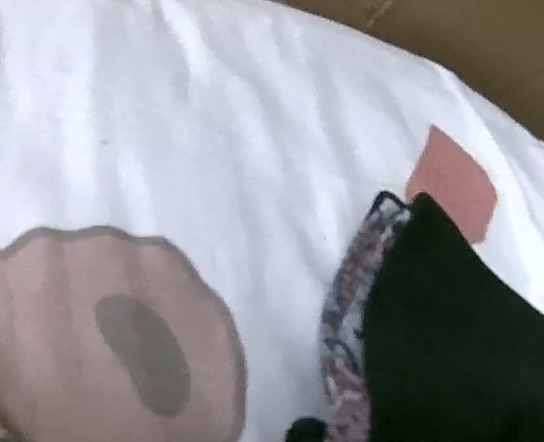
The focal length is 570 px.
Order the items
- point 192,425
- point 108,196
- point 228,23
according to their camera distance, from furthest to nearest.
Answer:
point 228,23 > point 108,196 > point 192,425

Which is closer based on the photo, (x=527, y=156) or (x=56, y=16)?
(x=56, y=16)

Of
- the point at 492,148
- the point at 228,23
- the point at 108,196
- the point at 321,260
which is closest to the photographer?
the point at 108,196

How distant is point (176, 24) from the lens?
22.6cm

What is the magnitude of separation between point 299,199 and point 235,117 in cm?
4.0

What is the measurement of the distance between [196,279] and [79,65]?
0.091 m

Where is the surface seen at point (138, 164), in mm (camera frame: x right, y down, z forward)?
(-44, -20, 182)

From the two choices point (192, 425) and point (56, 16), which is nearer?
point (192, 425)

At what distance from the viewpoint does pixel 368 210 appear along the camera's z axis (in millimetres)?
224

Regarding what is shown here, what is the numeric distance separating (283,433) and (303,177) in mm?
99

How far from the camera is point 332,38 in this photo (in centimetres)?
26.9

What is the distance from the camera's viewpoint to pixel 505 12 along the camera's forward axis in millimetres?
277

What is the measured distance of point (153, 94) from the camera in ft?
0.658

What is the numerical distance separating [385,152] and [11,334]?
17.3 centimetres

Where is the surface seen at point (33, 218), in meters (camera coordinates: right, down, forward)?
(-0.069, -0.004, 0.154)

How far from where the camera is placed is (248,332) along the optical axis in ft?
0.562

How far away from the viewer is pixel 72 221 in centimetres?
16.0

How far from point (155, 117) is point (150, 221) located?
4.3 cm

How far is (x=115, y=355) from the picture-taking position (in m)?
0.147

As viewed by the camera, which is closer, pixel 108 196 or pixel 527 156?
pixel 108 196

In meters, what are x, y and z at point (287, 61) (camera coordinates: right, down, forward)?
(0.005, -0.072, 0.245)

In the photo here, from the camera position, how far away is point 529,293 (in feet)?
0.821

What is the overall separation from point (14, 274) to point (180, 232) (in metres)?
0.054
